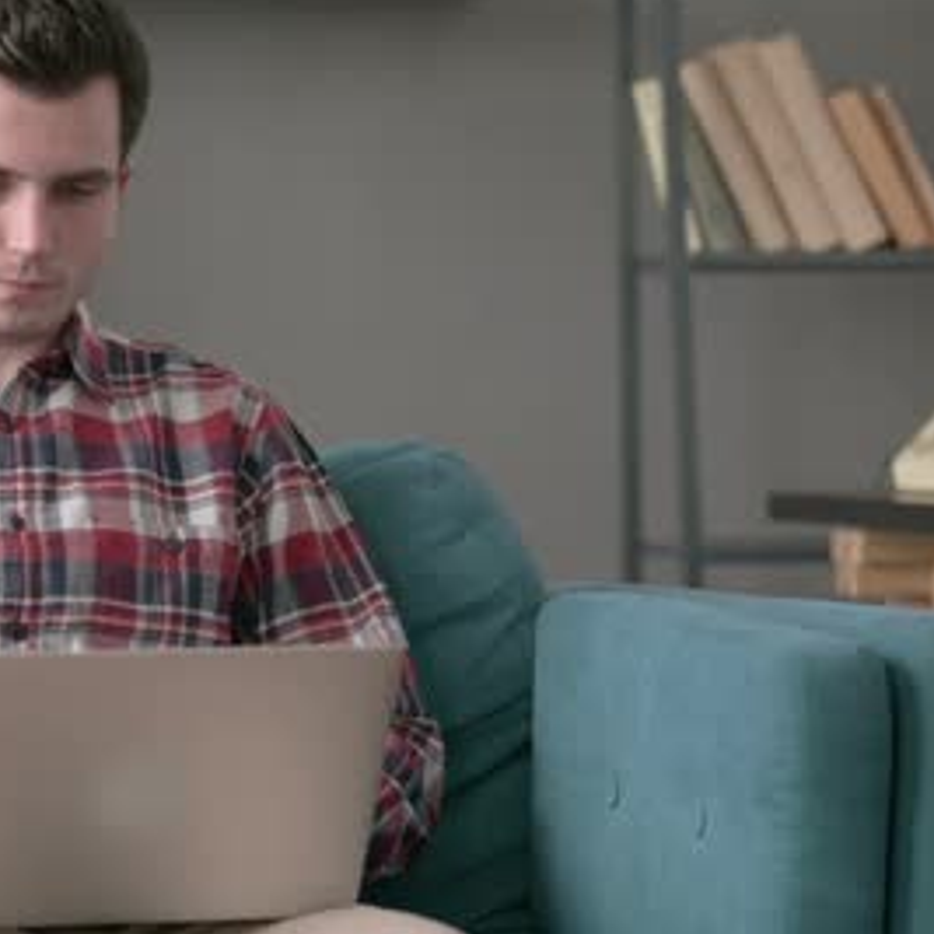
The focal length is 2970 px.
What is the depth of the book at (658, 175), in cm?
388.1
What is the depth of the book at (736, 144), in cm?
386.3
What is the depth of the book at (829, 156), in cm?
384.6
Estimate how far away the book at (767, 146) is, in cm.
385.2
